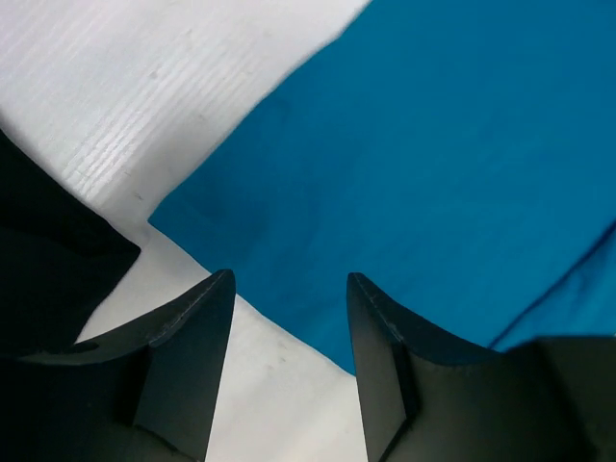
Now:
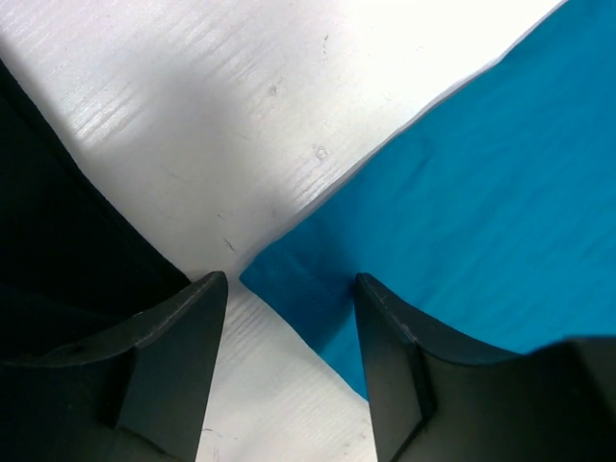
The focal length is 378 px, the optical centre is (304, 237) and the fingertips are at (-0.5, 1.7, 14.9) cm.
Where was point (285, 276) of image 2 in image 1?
[184, 217]
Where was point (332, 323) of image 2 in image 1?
[231, 257]
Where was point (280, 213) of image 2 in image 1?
[175, 168]
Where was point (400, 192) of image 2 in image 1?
[269, 144]
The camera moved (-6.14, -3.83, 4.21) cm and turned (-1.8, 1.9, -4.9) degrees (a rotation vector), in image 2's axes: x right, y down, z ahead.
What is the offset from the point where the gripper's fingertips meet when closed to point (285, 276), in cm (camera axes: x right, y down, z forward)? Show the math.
Same point in image 1: (184, 217)
Lens distortion: small
Without the rotation = (184, 217) rotated by (1.8, -1.9, 4.9) degrees = (172, 194)
Disparity in x = 172 - 285 = -113 px
Pixels from centre = 172 - 304 = -132 px
Depth = (focal length * move right - pixels from centre * move ahead) / disparity = (378 * (-6.14) - (-132) * 4.21) / (-113) = (-2320.92 - (-555.72)) / (-113) = -1765.2 / (-113) = 15.6 cm
Right of the camera = (x - centre x) * depth / focal length = (285 - 304) * 15.6 / 378 = -0.8 cm
Down from the camera = (y - centre y) * depth / focal length = (276 - 237) * 15.6 / 378 = 1.6 cm
Offset = (right, down, depth) - fingertips = (-0.8, 1.6, 15.6) - (-0.5, 1.7, 14.9) = (-0.3, -0.1, 0.7) cm
Is that point where the fingertips would close? yes
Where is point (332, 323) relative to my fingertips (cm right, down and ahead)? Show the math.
Same point in image 1: (231, 257)
Lens distortion: small
Without the rotation = (231, 257) rotated by (1.8, -1.9, 4.9) degrees = (217, 238)
Disparity in x = 217 - 332 = -115 px
Pixels from centre = 217 - 304 = -87 px
Depth = (focal length * move right - pixels from centre * move ahead) / disparity = (378 * (-6.14) - (-87) * 4.21) / (-115) = (-2320.92 - (-366.27)) / (-115) = -1954.65 / (-115) = 17.0 cm
Right of the camera = (x - centre x) * depth / focal length = (332 - 304) * 17.0 / 378 = 1.3 cm
Down from the camera = (y - centre y) * depth / focal length = (323 - 237) * 17.0 / 378 = 3.9 cm
Offset = (right, down, depth) - fingertips = (1.3, 3.9, 17.0) - (-0.5, 1.7, 14.9) = (1.8, 2.2, 2.1) cm
Is that point where the fingertips would close? no
